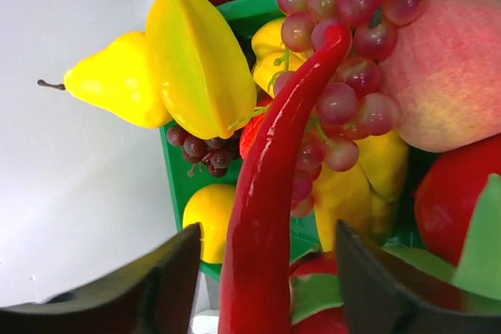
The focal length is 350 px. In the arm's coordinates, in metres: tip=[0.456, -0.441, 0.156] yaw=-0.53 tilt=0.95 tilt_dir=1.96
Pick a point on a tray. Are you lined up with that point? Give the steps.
Tray: pixel (246, 14)
Spot straight below the gripper: (268, 228)
Offset right in the picture ≈ -0.090 m
Offset up in the picture ≈ 0.093 m
Picture right, in the arm's axes = (cos(yaw), sin(yaw)) = (cos(-0.53), sin(-0.53)) = (0.863, -0.506)
Picture up, in the arm's axes = (-sin(yaw), cos(yaw)) = (0.506, 0.863)
Move = offset right * picture right + offset up * picture up = -0.090 * (0.863, -0.506) + 0.093 * (0.506, 0.863) = (-0.031, 0.126) m
Target = tip + move = (0.456, -0.441) + (-0.031, 0.126) = (0.425, -0.315) m
Distance to move = sqrt((-0.031)^2 + 0.126^2) = 0.130 m
Lined up (within 0.02 m)? 0.130 >= 0.02, so no
